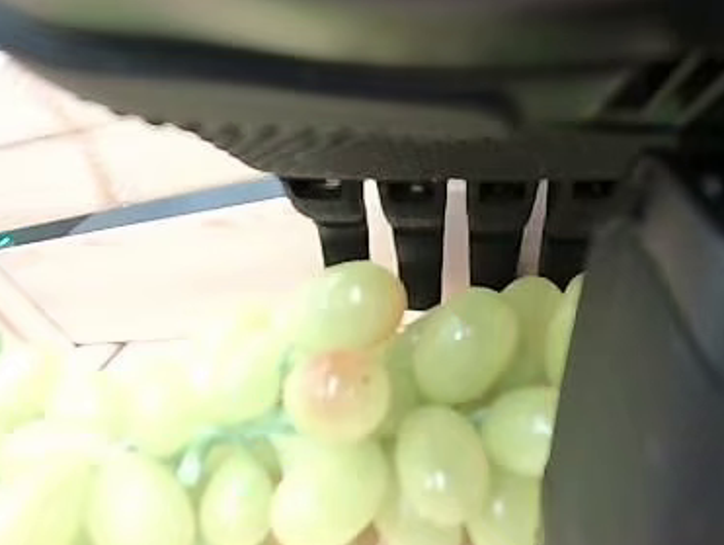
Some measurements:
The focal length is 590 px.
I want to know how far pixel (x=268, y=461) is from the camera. Depth: 136 mm.
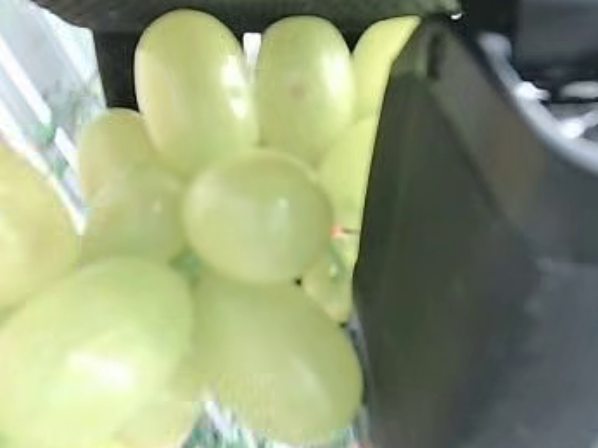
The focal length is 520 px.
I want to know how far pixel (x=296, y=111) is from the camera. Depth: 104 mm.
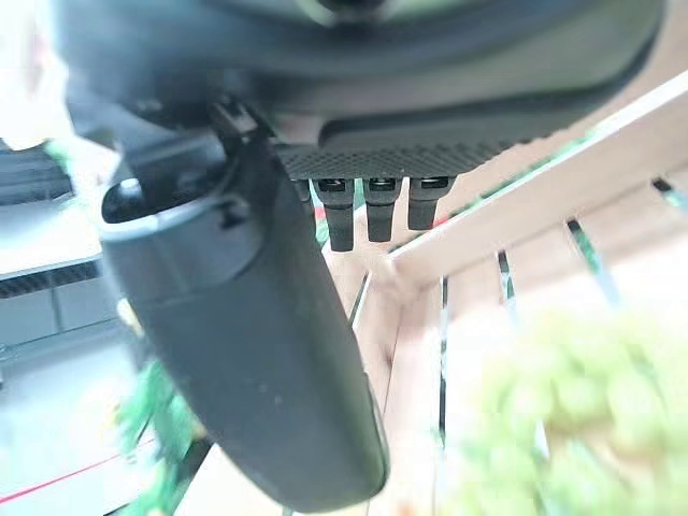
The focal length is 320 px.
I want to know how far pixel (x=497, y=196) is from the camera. Depth: 311 mm.
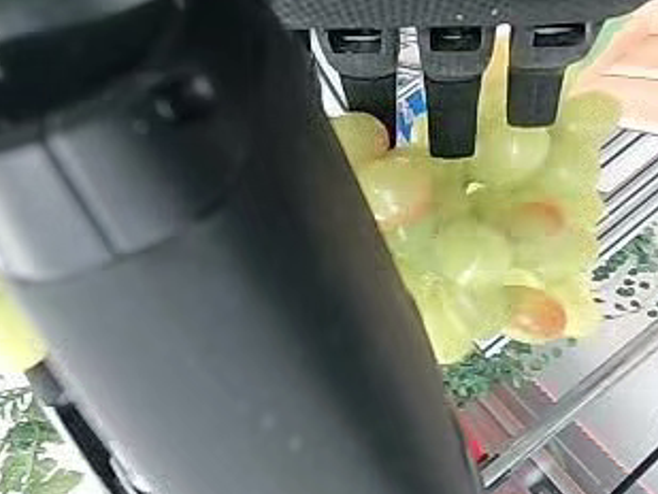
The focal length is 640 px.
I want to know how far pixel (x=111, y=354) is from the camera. Depth: 66 mm.
